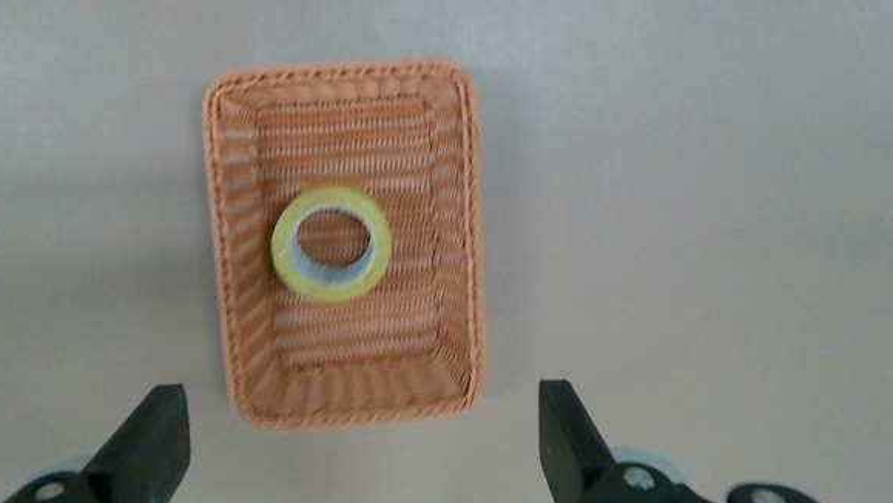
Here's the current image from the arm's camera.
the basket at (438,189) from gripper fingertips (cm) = 43.0
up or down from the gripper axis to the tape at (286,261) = down
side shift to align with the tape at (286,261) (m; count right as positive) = -0.098
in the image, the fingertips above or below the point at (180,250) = below
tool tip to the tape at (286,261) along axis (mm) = 406
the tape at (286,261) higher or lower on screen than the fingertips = higher
